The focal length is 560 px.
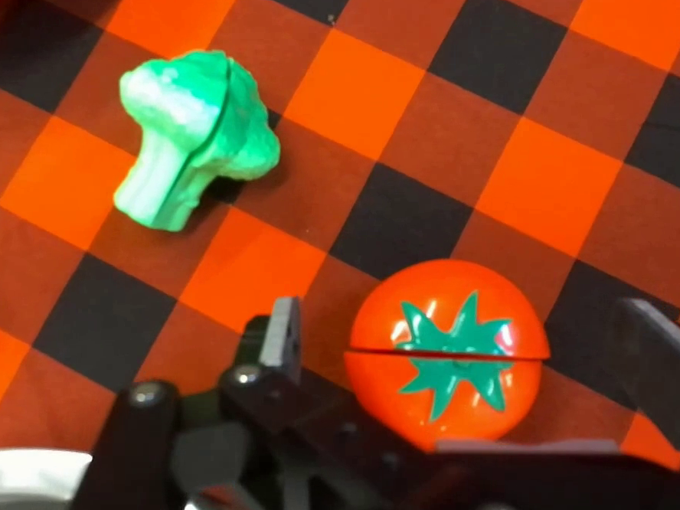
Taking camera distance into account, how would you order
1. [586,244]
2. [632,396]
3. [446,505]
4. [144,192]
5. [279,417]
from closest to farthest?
[446,505] → [279,417] → [632,396] → [144,192] → [586,244]

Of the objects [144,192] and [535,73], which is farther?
[535,73]

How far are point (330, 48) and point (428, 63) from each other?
0.129ft

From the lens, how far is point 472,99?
21.8 cm

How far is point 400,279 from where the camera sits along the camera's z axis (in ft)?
0.59

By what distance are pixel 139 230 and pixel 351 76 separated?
10.2cm

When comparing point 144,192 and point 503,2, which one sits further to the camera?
point 503,2

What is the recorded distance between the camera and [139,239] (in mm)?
217

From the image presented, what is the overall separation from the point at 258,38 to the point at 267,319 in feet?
0.42

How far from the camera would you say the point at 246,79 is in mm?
187

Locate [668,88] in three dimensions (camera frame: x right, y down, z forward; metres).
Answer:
(0.126, -0.064, 0.214)

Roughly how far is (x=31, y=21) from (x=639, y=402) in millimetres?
259

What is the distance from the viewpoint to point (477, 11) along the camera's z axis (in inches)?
8.78

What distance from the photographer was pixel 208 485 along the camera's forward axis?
115 millimetres

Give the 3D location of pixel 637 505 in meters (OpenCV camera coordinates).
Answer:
(0.045, 0.038, 0.085)

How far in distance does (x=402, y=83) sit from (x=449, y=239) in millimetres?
65

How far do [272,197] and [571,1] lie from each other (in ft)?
0.46

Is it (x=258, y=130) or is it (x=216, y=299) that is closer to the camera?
(x=258, y=130)

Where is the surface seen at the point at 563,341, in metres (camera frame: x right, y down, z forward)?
(0.081, 0.032, 0.203)

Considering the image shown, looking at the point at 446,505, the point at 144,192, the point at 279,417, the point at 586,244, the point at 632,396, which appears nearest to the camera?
the point at 446,505

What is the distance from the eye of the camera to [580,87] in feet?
0.71

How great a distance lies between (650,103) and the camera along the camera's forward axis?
0.21 metres

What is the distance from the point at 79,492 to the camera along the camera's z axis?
0.280ft
